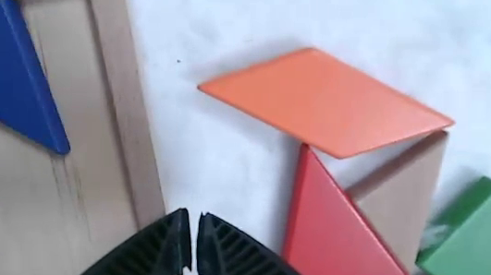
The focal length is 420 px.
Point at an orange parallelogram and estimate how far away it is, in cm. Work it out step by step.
Location: (325, 98)
Opposite edges: (306, 143), (346, 63)
Apparent span = √((346 − 306)² + (143 − 63)²) = 89 px
Physical span ≈ 2.6 cm
Distance from the camera = focal length × physical span ÷ apparent span = 420 × 2.6 ÷ 89 = 12.3 cm
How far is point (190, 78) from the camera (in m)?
0.13
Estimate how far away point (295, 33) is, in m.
0.13
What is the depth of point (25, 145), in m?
0.14
